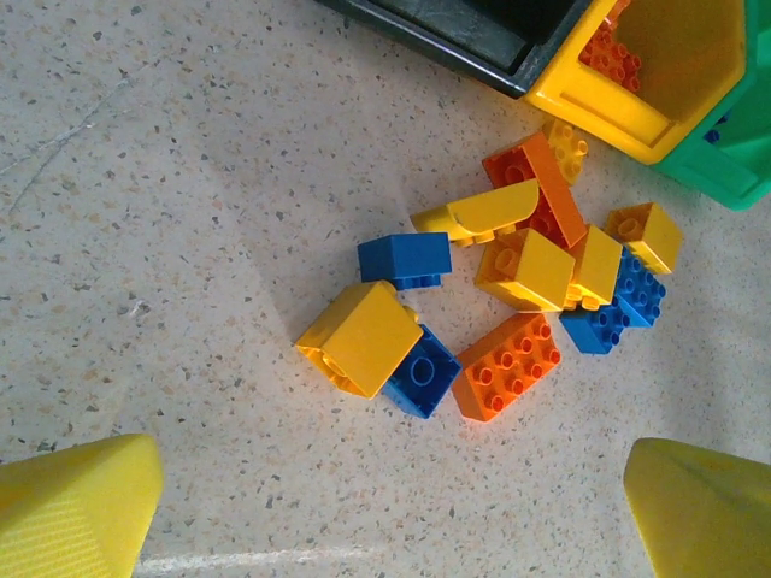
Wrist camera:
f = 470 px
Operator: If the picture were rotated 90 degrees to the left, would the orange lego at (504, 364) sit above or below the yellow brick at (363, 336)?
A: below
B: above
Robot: B
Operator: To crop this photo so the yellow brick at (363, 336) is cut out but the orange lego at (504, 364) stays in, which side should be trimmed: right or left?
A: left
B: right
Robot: A
